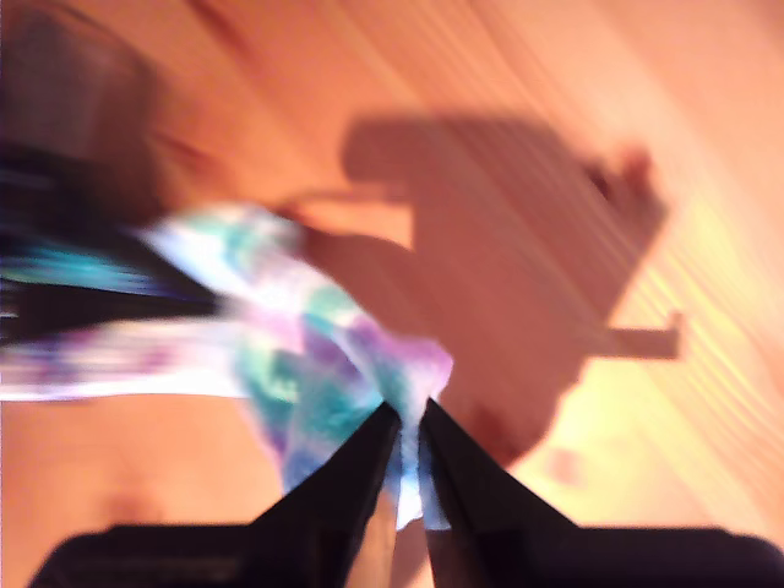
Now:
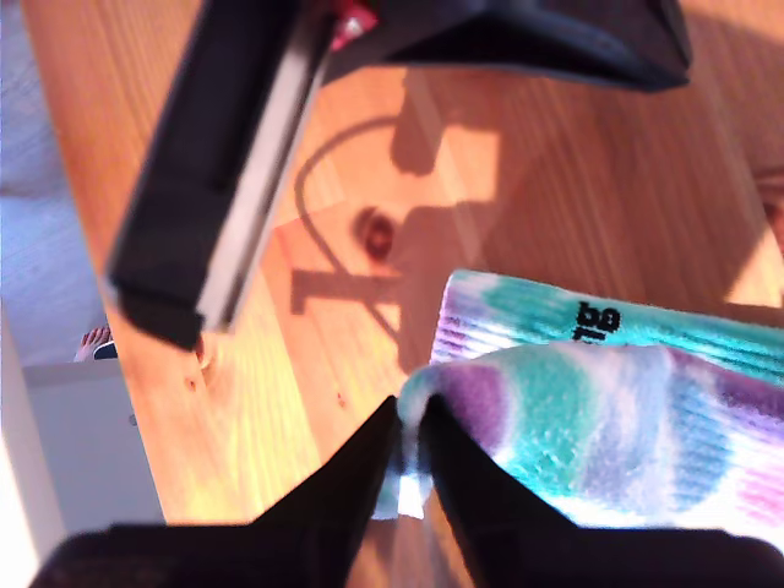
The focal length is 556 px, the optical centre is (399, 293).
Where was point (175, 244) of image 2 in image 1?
moved
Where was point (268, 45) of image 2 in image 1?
moved
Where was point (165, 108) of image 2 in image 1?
moved
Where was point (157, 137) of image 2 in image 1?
moved
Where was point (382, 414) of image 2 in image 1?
on the gripper
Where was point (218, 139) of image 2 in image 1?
moved
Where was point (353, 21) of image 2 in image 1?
out of view
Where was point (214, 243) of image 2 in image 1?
out of view
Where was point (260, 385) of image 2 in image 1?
out of view
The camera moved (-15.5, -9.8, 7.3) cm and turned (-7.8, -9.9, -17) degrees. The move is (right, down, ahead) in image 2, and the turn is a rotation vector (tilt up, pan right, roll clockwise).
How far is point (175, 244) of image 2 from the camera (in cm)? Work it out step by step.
Same point in image 1: it moved, so can't triangulate
Estimated depth ≈ 7.0 cm
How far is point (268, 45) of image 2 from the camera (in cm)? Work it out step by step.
Same point in image 1: it moved, so can't triangulate
Estimated depth ≈ 7.6 cm
